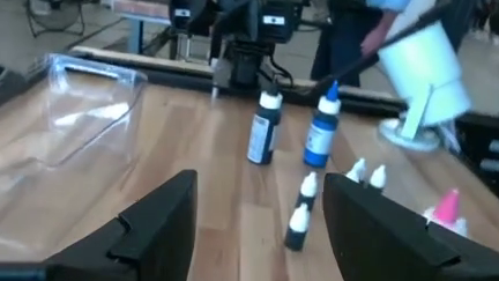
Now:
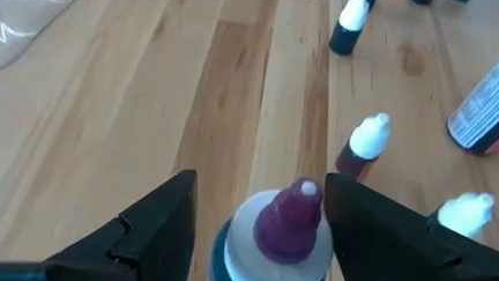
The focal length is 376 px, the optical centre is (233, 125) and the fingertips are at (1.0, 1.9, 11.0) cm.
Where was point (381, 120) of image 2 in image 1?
out of view
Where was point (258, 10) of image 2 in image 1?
[227, 218]
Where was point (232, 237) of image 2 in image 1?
out of view
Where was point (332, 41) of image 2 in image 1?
[286, 241]
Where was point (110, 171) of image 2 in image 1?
out of view
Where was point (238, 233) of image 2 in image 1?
out of view
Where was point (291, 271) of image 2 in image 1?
out of view
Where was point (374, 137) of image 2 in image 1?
out of view
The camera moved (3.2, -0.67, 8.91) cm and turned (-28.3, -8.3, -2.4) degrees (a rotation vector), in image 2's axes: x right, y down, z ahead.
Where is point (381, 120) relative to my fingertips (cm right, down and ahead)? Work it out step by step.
In image 1: out of view, so can't triangulate
Depth by eye ≈ 19.0 cm
Right of the camera = (x − centre x) × depth ÷ focal length = (381 − 233) × 19.0 ÷ 376 = 7.5 cm
Down from the camera = (y − centre y) × depth ÷ focal length = (120 − 125) × 19.0 ÷ 376 = -0.3 cm
From the fingertips = (right, down, depth) − fingertips = (7.5, -0.3, 19.0) − (1.0, 1.9, 11.0) = (6.5, -2.2, 8.0) cm
Between the fingers? no
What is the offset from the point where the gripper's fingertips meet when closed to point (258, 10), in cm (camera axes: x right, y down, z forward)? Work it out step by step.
In image 1: (227, 218)
Lens distortion: small
Corrected for the turn = (227, 218) rotated by (28.3, 8.3, 2.4) degrees = (283, 29)
Shift in x = 283 − 258 = 25 px
Pixels from centre = 283 − 233 = 50 px
Depth = (focal length × move right − pixels from centre × move ahead) ÷ shift = (376 × 3.2 − 50 × 8.91) ÷ 25 = (1203.2 − 445.5) ÷ 25 = 757.7 ÷ 25 = 30.3 cm
Right of the camera = (x − centre x) × depth ÷ focal length = (258 − 233) × 30.3 ÷ 376 = 2.0 cm
Down from the camera = (y − centre y) × depth ÷ focal length = (10 − 125) × 30.3 ÷ 376 = -9.3 cm
From the fingertips = (right, down, depth) − fingertips = (2.0, -9.3, 30.3) − (1.0, 1.9, 11.0) = (1.0, -11.2, 19.3) cm
Between the fingers? no
